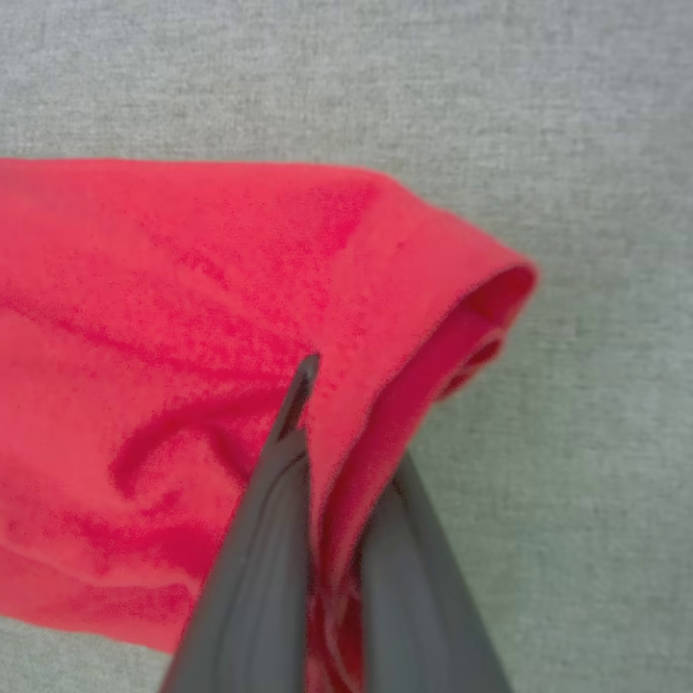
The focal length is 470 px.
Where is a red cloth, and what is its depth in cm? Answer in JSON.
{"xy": [17, 330], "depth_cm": 13.6}
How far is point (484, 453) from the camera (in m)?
0.117
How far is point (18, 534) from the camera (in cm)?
13.2
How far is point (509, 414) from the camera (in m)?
0.116
